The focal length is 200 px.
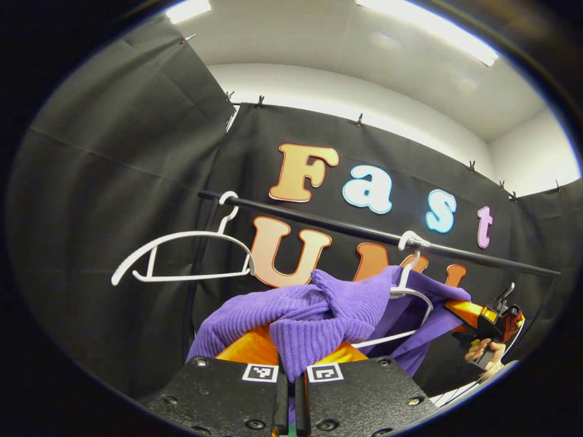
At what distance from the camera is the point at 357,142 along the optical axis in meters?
0.848

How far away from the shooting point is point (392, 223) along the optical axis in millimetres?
751

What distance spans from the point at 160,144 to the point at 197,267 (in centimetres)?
56.0

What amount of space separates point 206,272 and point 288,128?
2.870ft

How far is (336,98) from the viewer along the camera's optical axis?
110.5 centimetres

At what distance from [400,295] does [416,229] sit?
25.60 inches

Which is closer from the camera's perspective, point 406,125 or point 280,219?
point 280,219

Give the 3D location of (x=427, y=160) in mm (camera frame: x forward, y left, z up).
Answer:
(794, -713, 351)

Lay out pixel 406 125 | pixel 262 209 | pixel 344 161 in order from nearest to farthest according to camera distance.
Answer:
pixel 262 209
pixel 344 161
pixel 406 125

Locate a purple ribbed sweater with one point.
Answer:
[325, 306]

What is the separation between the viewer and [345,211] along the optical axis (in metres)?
0.774

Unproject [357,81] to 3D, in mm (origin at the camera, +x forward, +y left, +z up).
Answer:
(1186, -553, 1340)

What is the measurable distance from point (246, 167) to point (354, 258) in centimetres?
65.6

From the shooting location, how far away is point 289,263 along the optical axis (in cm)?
73.7

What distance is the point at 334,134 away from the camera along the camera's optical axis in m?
0.865

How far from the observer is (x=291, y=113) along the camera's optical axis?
91.2 centimetres

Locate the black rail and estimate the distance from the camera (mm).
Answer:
[331, 226], 285 mm

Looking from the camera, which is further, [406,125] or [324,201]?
[406,125]

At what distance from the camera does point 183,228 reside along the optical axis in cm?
72.6

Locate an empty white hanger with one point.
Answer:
[182,261]
